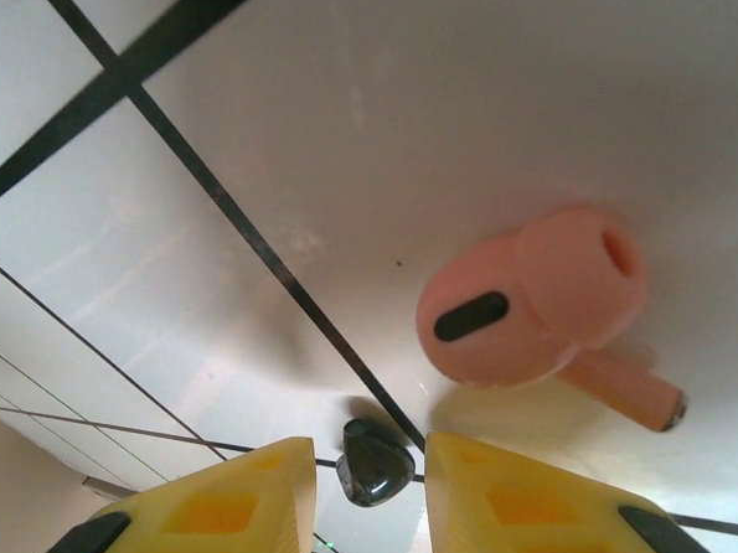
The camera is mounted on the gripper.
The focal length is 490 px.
<question>Please estimate how far the pink earbud at column 532, row 306 lies from the black earbud at column 375, row 464. Use millimetres. Roughly is fine. Digits only.</question>
<answer>62</answer>
<question>Is pixel column 361, row 450 nearer to the point the photo was taken from than the pink earbud at column 532, row 306? (yes/no)</question>
<answer>no</answer>
<question>Compare the depth of pixel column 424, row 535 and the black earbud at column 375, row 464; which is closer to the camera?</question>
<answer>black earbud at column 375, row 464</answer>
<question>Of pixel column 194, row 184 and pixel column 426, row 42, which one is farther from the camera?</question>
<answer>pixel column 194, row 184</answer>
<question>Depth reading at pixel column 211, row 283? Use millimetres. Roughly is fine. Digits only.</question>
<answer>89</answer>
<question>Work out how far pixel column 293, row 287 is from the camera's viewpoint. Use millimetres. Roughly is fine. Digits only.</question>
<answer>79</answer>
<question>How far from the camera would you say pixel column 61, row 331 is? Use millimetres. Roughly is fine. Digits only.</question>
<answer>146</answer>
